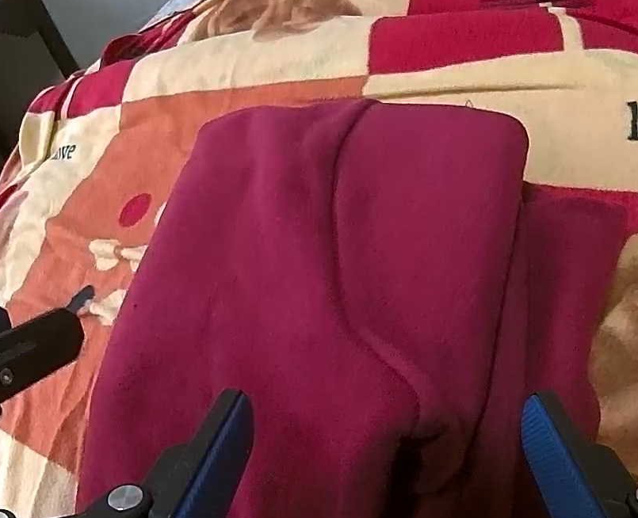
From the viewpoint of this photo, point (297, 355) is 16.3cm away.
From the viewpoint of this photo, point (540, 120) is 24.0cm away.
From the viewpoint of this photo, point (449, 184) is 18.0cm away.
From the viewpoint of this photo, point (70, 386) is 27.4cm away.
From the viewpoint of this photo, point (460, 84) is 27.3cm away.
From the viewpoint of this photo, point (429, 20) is 30.9cm away.
